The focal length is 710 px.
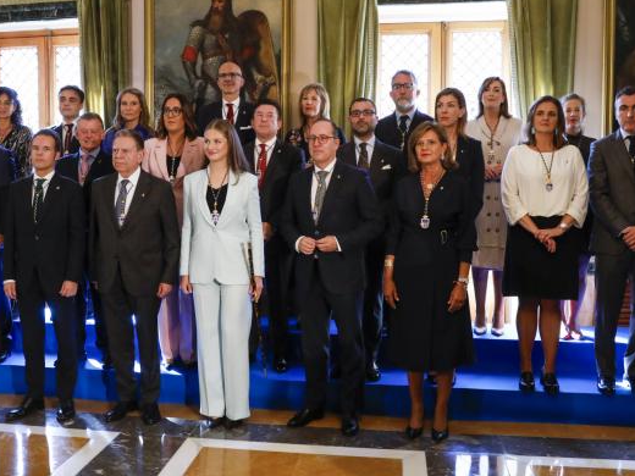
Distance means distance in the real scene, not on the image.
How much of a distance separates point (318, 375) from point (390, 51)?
3.53 metres

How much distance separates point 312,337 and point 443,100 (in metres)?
1.58

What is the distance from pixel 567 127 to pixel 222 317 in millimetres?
2609

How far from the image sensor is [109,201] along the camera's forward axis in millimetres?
3983

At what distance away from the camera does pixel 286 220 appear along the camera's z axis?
13.0 ft

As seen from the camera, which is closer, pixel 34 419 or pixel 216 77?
pixel 34 419

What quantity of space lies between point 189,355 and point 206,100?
8.24 feet

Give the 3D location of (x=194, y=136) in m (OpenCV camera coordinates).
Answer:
(-0.76, -0.63, 4.36)

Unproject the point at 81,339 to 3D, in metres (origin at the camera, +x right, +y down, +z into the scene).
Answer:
(-1.56, 0.67, 4.63)

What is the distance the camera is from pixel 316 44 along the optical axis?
605 centimetres

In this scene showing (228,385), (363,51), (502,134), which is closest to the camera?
(228,385)

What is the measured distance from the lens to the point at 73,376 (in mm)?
4139

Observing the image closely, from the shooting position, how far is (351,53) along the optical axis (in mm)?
5924

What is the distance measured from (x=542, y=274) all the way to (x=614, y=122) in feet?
7.64

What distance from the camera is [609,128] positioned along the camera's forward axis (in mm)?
5728

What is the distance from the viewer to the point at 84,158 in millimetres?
4527

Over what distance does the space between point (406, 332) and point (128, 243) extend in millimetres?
1608

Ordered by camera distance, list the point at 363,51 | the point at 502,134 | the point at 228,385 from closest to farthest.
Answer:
the point at 228,385 < the point at 502,134 < the point at 363,51

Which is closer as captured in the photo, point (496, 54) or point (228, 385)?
point (228, 385)

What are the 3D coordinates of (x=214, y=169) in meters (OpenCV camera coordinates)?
(-0.57, -0.38, 3.87)

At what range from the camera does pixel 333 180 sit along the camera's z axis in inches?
150

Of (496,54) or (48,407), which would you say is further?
(496,54)

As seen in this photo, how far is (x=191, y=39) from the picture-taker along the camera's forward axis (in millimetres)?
6145
